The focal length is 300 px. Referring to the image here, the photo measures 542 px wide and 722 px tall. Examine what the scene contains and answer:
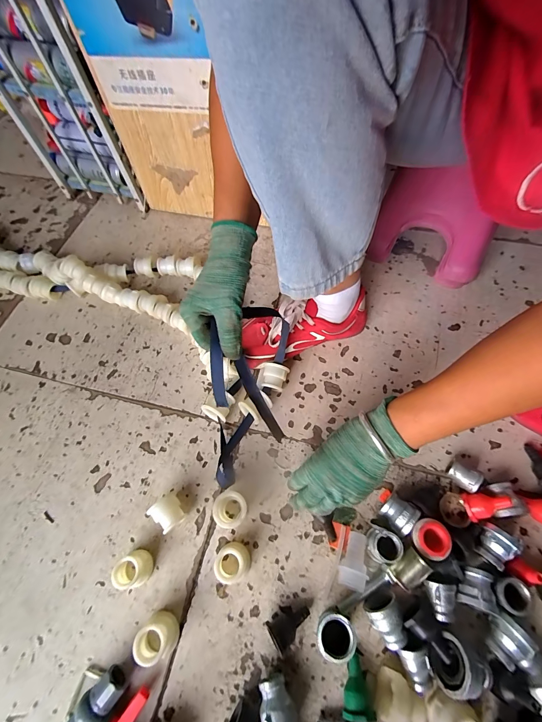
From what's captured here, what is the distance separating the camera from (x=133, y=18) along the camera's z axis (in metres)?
0.421

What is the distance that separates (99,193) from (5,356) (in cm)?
45.3

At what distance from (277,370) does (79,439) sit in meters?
0.331

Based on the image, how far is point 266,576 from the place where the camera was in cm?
38.8

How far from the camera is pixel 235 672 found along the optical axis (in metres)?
0.348

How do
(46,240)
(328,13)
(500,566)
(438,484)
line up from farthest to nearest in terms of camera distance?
(46,240)
(438,484)
(500,566)
(328,13)

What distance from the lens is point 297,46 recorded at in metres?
0.170

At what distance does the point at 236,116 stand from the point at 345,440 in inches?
12.39

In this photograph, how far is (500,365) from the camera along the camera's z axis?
0.257 metres

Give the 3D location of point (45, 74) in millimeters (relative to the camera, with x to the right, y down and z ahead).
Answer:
(-378, -483, 512)

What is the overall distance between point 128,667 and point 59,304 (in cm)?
58.6

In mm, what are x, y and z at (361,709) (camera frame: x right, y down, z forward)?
(92, 356, 310)

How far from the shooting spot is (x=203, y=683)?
34.6 centimetres

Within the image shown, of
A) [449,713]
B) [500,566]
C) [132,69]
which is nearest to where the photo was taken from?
[449,713]

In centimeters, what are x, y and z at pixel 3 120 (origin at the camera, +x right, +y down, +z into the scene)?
(-82.4, -74.1, 93.8)

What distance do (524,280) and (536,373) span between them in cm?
47.8

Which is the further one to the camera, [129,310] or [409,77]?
[129,310]

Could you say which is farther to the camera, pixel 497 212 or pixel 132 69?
pixel 132 69

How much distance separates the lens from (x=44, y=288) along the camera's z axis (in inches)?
22.84

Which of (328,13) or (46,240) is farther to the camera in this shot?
(46,240)

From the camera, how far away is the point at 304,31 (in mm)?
166

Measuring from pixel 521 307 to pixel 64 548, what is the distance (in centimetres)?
83.9

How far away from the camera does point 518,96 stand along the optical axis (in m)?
0.279
